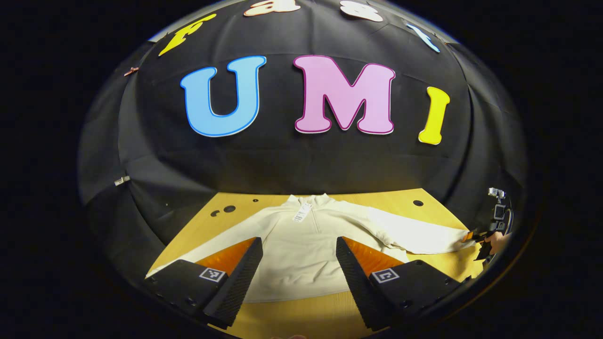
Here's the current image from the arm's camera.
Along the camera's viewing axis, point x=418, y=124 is 412 millimetres out.
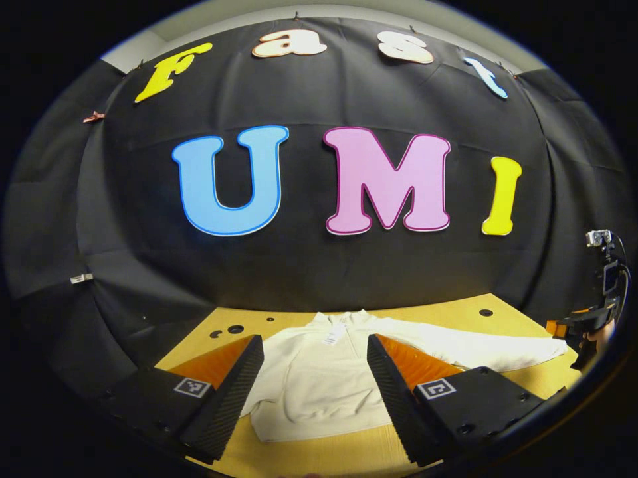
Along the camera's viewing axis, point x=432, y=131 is 458 millimetres out.
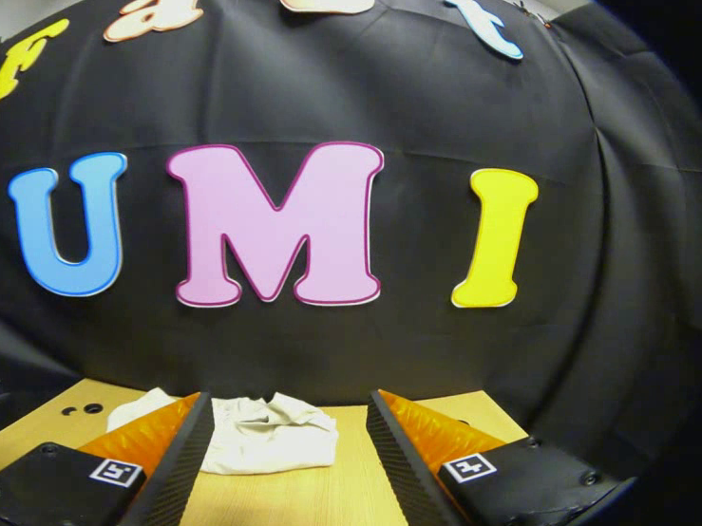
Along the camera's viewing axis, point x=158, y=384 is 538 millimetres out.
